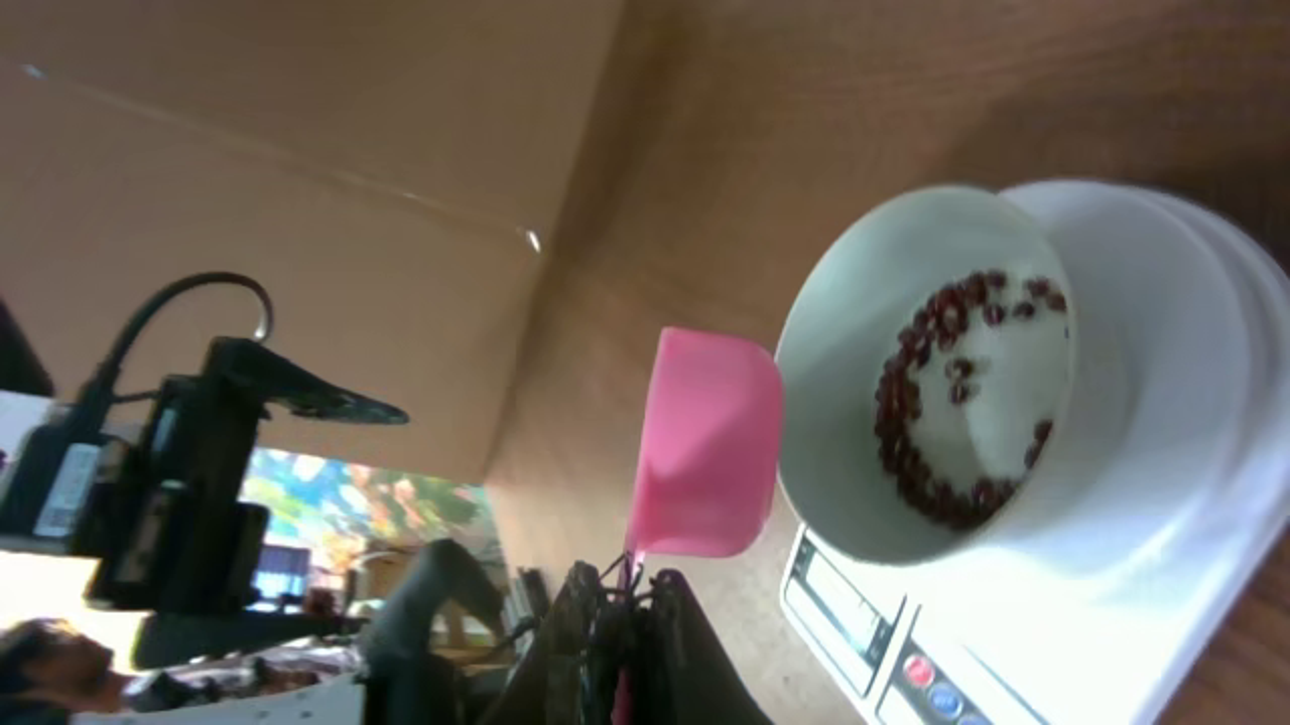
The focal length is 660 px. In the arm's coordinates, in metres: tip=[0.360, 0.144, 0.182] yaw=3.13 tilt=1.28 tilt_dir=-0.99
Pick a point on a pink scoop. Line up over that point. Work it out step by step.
Pink scoop: at (714, 405)
Where the gripper would land: (1275, 658)
Gap right in the picture: about 0.010 m, ignoring height (the point only appears left of the landing spot because of the viewpoint)
Gap up in the picture: about 0.029 m
Picture right, in the arm's axes = (cos(yaw), sin(yaw)) = (cos(3.13), sin(3.13)) = (-1.000, 0.012)
Picture up, in the arm's axes = (-sin(yaw), cos(yaw)) = (-0.012, -1.000)
Move = gap right * picture right + gap up * picture up = 0.010 * (-1.000, 0.012) + 0.029 * (-0.012, -1.000) = (-0.010, -0.029) m
New position = tip + move = (0.360, 0.144) + (-0.010, -0.029) = (0.350, 0.115) m
Length of the move = sqrt((-0.010)^2 + (-0.029)^2) = 0.031 m
Lined up to begin with (within 0.02 m)? 0.031 >= 0.02, so no
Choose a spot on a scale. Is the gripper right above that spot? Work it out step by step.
Scale: at (948, 645)
Where the gripper would land: (1275, 658)
Gap right in the picture: about -0.086 m
Gap up in the picture: about 0.008 m
Picture right, in the arm's axes = (cos(yaw), sin(yaw)) = (cos(3.13), sin(3.13)) = (-1.000, 0.012)
Picture up, in the arm's axes = (-sin(yaw), cos(yaw)) = (-0.012, -1.000)
Move = gap right * picture right + gap up * picture up = -0.086 * (-1.000, 0.012) + 0.008 * (-0.012, -1.000) = (0.086, -0.009) m
New position = tip + move = (0.360, 0.144) + (0.086, -0.009) = (0.446, 0.135) m
Length of the move = sqrt(0.086^2 + (-0.009)^2) = 0.086 m
Lined up (within 0.02 m)? 0.086 >= 0.02, so no
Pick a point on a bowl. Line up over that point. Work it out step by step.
Bowl: at (948, 232)
Where the gripper would land: (1275, 658)
Gap right in the picture: about -0.015 m
Gap up in the picture: about 0.129 m
Picture right, in the arm's axes = (cos(yaw), sin(yaw)) = (cos(3.13), sin(3.13)) = (-1.000, 0.012)
Picture up, in the arm's axes = (-sin(yaw), cos(yaw)) = (-0.012, -1.000)
Move = gap right * picture right + gap up * picture up = -0.015 * (-1.000, 0.012) + 0.129 * (-0.012, -1.000) = (0.013, -0.129) m
New position = tip + move = (0.360, 0.144) + (0.013, -0.129) = (0.373, 0.015) m
Length of the move = sqrt(0.013^2 + (-0.129)^2) = 0.130 m
Lined up to begin with (within 0.02 m)? 0.130 >= 0.02, so no
